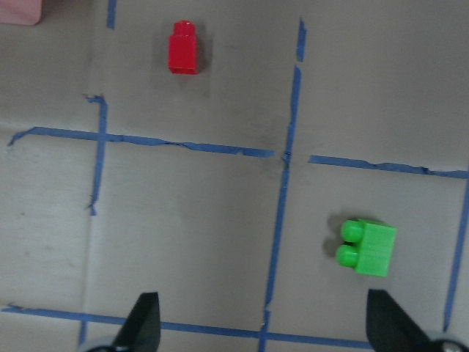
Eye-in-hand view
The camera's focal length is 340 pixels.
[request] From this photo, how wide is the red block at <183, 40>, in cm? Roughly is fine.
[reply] I'd say 3 centimetres.
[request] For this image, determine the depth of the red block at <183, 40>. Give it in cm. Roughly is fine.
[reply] The depth is 40 centimetres.
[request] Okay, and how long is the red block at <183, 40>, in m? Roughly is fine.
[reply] around 0.06 metres
